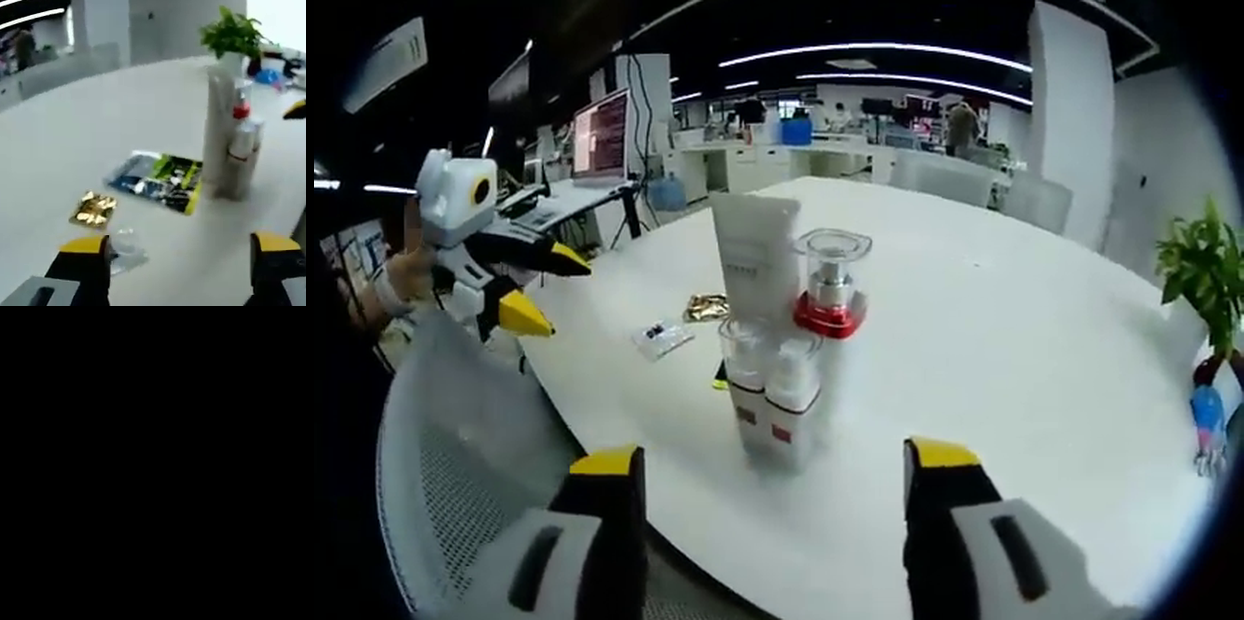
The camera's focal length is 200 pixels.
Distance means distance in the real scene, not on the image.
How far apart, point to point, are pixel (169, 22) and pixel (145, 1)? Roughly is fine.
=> roughly 67 cm
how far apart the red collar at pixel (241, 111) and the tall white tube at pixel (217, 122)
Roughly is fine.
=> roughly 5 cm
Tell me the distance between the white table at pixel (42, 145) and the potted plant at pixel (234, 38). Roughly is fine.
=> roughly 91 cm
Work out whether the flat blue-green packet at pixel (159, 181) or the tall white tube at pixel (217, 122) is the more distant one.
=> the flat blue-green packet
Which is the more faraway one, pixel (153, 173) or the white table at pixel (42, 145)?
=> the white table at pixel (42, 145)
